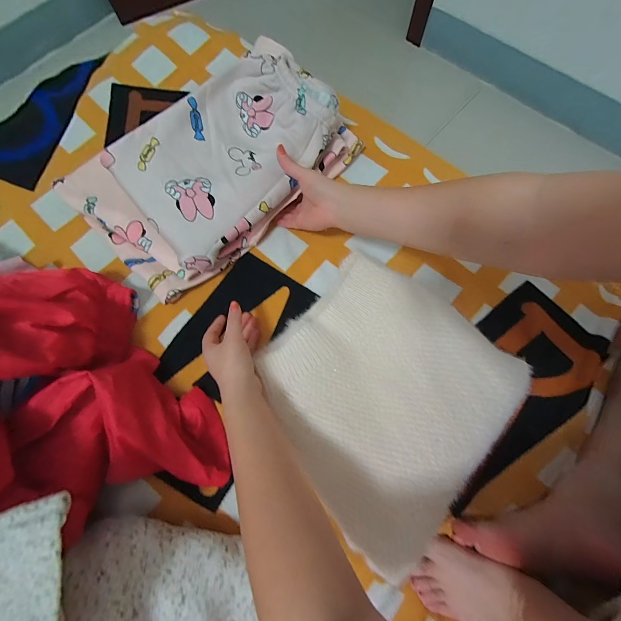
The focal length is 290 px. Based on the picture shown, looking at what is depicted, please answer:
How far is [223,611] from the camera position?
0.31m

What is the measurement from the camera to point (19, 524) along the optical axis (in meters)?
0.21

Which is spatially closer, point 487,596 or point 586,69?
point 487,596

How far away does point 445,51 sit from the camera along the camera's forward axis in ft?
3.84

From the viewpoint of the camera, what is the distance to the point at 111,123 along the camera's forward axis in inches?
20.93

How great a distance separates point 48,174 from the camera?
19.60 inches

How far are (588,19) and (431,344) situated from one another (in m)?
1.27

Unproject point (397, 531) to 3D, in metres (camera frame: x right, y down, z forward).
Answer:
(0.088, 0.223, 0.296)

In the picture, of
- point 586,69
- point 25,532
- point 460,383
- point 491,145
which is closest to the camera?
point 25,532

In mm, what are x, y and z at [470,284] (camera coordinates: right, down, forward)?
(251, -40, 459)

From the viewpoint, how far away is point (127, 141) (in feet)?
1.39

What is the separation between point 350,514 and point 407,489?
0.211 ft

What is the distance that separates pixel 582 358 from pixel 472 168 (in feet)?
4.04

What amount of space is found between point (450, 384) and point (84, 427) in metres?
0.42

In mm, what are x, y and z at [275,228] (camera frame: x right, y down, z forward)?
(-57, -132, 474)

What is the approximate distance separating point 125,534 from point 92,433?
0.381 feet

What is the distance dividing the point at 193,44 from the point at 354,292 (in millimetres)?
599

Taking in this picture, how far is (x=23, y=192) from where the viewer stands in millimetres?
483

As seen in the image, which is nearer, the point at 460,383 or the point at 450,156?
the point at 460,383

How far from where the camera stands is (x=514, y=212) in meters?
0.25

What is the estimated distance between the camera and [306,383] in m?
0.35

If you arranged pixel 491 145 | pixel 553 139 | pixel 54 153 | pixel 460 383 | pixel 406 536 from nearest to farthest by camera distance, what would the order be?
pixel 406 536 < pixel 460 383 < pixel 54 153 < pixel 553 139 < pixel 491 145

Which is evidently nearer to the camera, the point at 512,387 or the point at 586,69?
the point at 512,387
